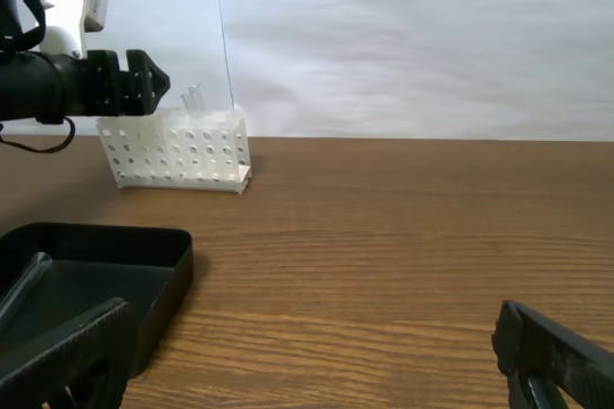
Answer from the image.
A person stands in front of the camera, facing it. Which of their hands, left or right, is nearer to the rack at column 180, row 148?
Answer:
right
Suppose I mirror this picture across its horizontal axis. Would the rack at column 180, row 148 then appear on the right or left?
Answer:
left
